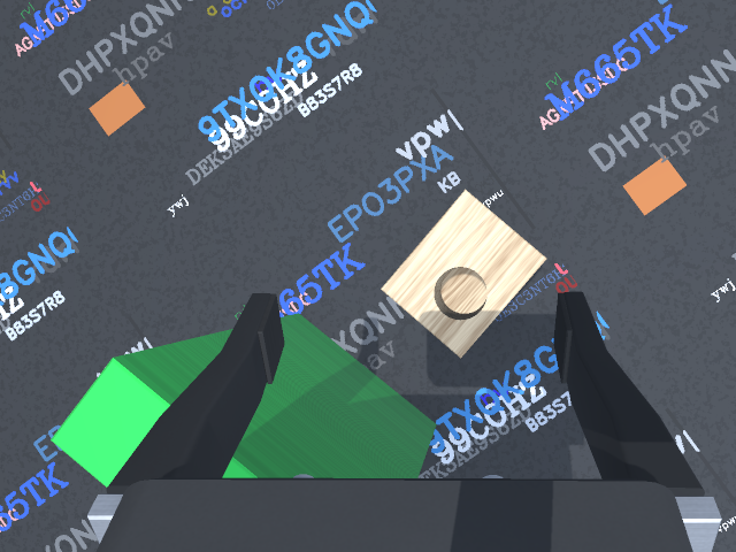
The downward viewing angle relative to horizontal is 80°.
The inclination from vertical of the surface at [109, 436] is 90°.
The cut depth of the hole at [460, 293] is 0.049 meters.
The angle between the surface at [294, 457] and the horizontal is 90°.
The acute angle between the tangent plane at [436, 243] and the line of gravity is 90°.
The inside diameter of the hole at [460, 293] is 0.027 meters.
